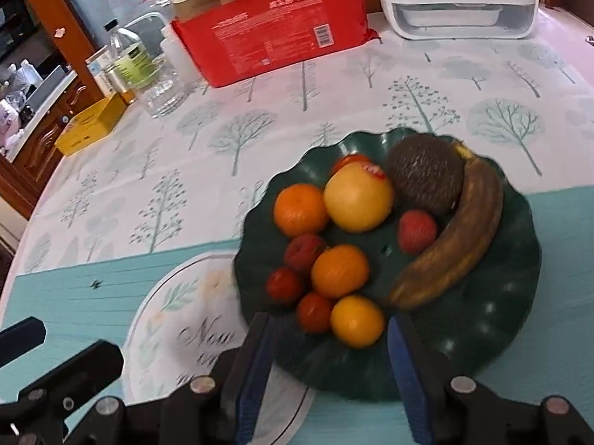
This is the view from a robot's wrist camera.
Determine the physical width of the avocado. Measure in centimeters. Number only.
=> 6.4
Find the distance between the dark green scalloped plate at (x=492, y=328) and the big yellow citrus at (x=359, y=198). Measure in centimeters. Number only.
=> 13.2
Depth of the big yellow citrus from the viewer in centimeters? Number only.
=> 24.1
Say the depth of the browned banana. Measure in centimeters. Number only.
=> 21.8
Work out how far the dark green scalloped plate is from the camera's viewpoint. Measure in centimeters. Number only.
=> 19.0
